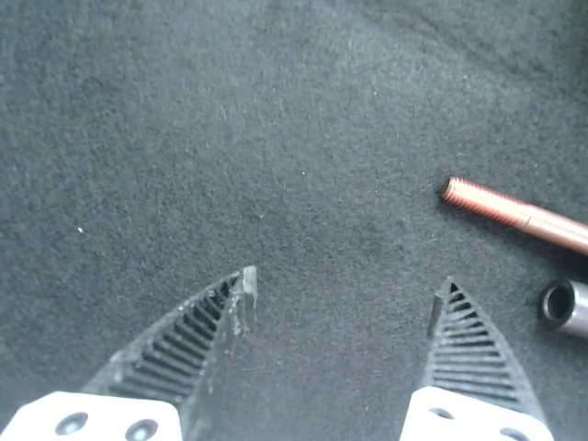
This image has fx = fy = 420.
The loose bolt at (515, 213) sits 13.9 centimeters from the camera.
Pixel (96, 370) is at a depth of 13.0 centimeters.
The distance of the loose bolt at (515, 213) from pixel (367, 149) is about 5.3 centimeters.
Pixel (301, 289) sits 13.6 centimeters from the camera.
The range from the camera to pixel (231, 204) is 13.9 centimeters.
From the look of it, pixel (367, 149) is 14.4 centimeters from the camera.
Measured point to point, pixel (36, 84) and pixel (63, 252) are 5.7 centimeters apart.
